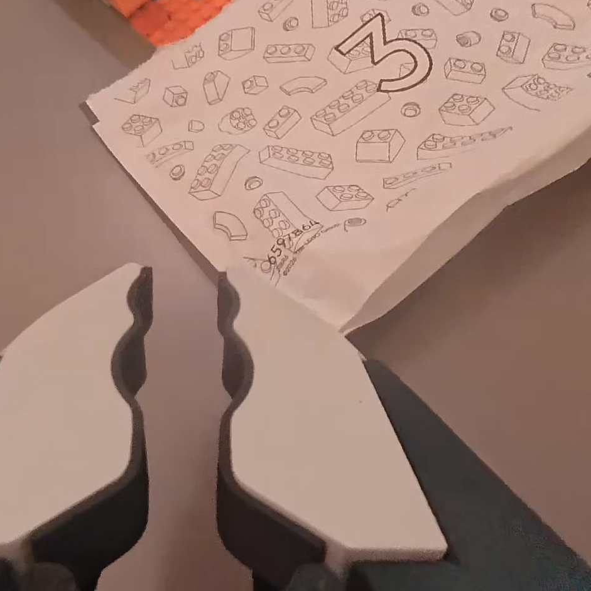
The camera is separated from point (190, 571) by 0.171 m.
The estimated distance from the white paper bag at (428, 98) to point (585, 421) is 0.133 m.
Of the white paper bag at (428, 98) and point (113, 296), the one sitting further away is the white paper bag at (428, 98).
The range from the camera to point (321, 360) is 0.097 m.
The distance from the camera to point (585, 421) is 0.194 m.
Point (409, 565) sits 0.065 m from the camera.
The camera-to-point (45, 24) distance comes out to 0.252 m.
